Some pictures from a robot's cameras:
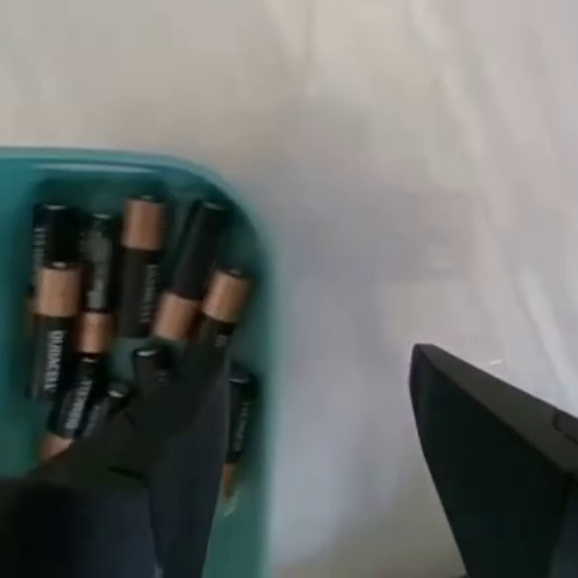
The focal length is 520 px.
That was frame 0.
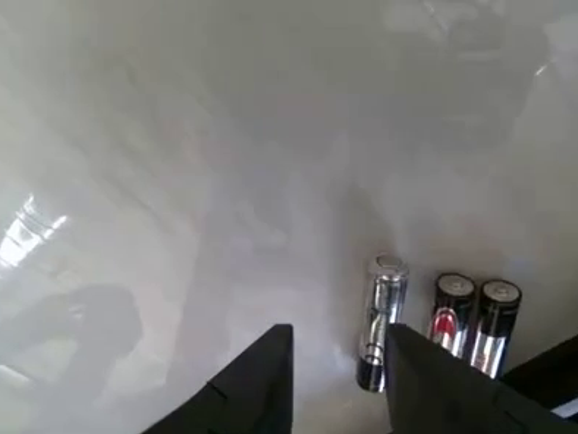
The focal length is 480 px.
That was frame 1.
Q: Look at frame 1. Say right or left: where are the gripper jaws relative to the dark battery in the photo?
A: left
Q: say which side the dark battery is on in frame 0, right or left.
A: left
